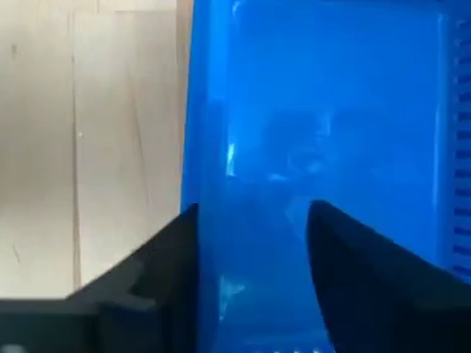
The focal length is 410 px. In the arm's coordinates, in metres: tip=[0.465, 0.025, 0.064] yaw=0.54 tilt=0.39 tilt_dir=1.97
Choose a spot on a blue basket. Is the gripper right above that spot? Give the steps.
Blue basket: at (401, 94)
Spot straight below the gripper: (236, 201)
Gap right in the image ≈ 0.074 m
Gap up in the image ≈ 0.047 m
Image right, in the arm's axes = (cos(yaw), sin(yaw)) = (cos(0.54), sin(0.54)) = (0.858, 0.514)
Image up, in the arm's axes = (-sin(yaw), cos(yaw)) = (-0.514, 0.858)
Move = gap right · image right + gap up · image up = 0.074 · (0.858, 0.514) + 0.047 · (-0.514, 0.858) = (0.039, 0.078) m
Goal = tip + move = (0.465, 0.025) + (0.039, 0.078) = (0.504, 0.103) m
Distance to move = √(0.039² + 0.078²) = 0.087 m
Lined up (within 0.02 m)? 0.087 ≥ 0.02, so no
